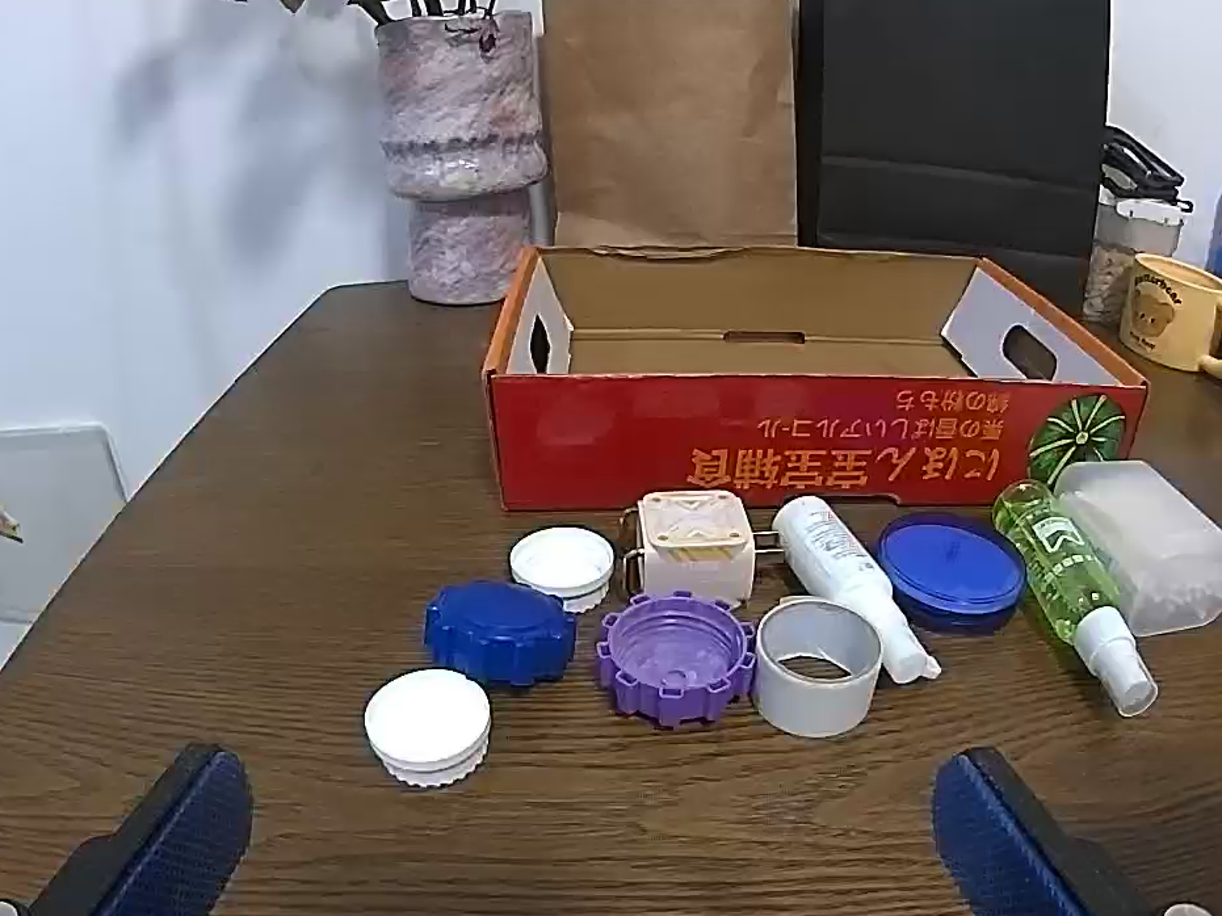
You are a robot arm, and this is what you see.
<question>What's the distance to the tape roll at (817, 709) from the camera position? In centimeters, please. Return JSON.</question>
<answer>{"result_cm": 25.1}</answer>
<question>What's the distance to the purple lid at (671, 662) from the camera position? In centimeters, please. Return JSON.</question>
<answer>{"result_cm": 27.2}</answer>
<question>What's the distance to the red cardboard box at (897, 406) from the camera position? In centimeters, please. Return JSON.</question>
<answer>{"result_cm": 34.2}</answer>
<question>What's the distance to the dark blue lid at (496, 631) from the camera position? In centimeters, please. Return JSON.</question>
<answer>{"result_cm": 26.7}</answer>
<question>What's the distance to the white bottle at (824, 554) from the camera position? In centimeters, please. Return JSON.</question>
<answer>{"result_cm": 30.2}</answer>
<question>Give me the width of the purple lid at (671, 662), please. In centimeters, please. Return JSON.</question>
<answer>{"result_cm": 5.3}</answer>
